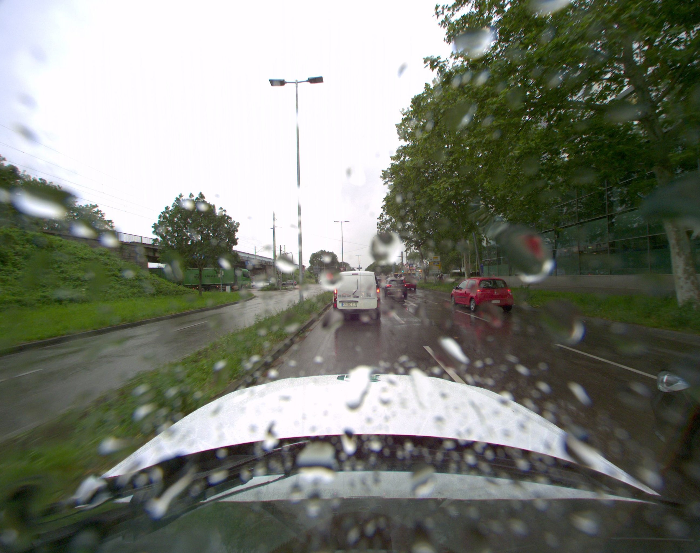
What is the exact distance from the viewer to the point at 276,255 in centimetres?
4314

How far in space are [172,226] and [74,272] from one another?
686 cm

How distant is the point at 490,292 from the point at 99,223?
3103 inches

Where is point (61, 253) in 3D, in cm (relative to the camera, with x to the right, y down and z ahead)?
(-2188, -156, 1950)

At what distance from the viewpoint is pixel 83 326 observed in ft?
31.5

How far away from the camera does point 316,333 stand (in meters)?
8.93

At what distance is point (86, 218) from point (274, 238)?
4678 centimetres

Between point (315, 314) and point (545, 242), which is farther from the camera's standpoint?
point (545, 242)

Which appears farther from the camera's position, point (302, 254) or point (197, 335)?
point (302, 254)

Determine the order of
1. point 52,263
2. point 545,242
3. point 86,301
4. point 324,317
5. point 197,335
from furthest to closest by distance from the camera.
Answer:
point 545,242
point 52,263
point 86,301
point 324,317
point 197,335

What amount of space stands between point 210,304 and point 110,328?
303 inches

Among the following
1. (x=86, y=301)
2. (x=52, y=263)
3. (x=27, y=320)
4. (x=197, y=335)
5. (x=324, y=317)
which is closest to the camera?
(x=197, y=335)

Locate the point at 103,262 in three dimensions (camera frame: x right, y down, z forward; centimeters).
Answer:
(-2106, -102, 2192)

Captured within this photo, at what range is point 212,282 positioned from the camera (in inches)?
1615

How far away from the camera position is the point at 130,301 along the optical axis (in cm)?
1680

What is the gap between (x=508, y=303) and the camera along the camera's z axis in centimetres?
1066

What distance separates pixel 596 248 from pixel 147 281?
49225 millimetres

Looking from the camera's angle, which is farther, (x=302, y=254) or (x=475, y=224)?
(x=475, y=224)

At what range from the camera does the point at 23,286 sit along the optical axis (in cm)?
1442

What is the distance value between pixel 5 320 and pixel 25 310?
2.91 meters

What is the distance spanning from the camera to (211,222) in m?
22.2

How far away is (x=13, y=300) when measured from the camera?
12.5 meters

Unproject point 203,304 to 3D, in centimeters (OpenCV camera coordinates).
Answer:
(-975, 187, 1684)
